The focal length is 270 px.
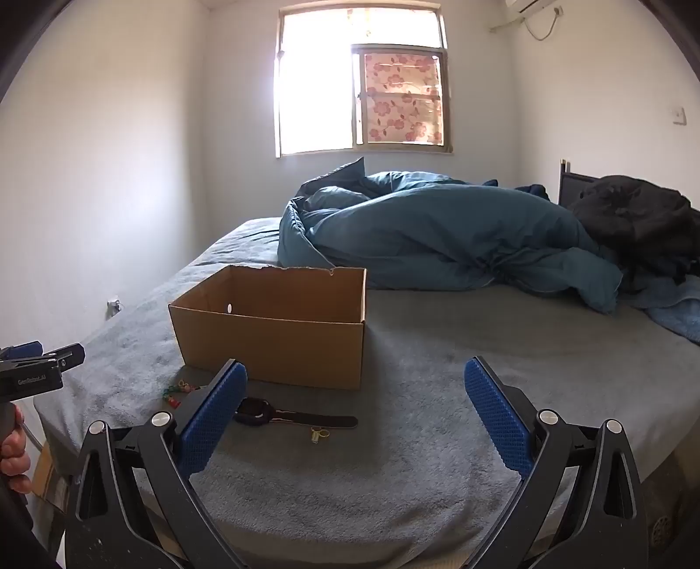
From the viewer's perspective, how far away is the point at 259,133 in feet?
5.95

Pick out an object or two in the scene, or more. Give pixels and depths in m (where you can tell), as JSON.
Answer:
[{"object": "small gold ring", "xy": [318, 434]}, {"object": "crumpled teal duvet", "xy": [437, 237], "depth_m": 0.662}, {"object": "black wristwatch", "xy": [288, 418], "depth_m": 0.296}, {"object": "open cardboard box", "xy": [280, 346], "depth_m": 0.336}]

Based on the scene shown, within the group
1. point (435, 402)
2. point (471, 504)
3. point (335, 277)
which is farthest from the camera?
point (335, 277)

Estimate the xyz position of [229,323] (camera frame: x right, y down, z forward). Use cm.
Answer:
(-17.0, 4.8, 32.9)

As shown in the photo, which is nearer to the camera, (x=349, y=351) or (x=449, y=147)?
(x=349, y=351)

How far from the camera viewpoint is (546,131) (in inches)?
53.16

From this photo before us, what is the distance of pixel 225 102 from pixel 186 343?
226.9 cm

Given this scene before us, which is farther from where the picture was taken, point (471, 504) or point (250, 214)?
point (250, 214)

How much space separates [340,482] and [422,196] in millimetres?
636

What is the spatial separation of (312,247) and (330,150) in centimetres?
152.5

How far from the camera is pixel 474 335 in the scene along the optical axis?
0.48 meters

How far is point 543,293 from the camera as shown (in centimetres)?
64.7

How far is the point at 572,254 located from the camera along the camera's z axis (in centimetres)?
59.5

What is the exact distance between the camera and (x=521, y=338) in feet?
1.50

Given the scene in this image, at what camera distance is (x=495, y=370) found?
0.38 meters

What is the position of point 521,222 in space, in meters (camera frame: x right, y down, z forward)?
(0.458, -0.182, 0.633)

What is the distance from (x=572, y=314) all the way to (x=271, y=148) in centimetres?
217.7

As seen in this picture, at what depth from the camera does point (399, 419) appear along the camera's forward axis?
297 millimetres
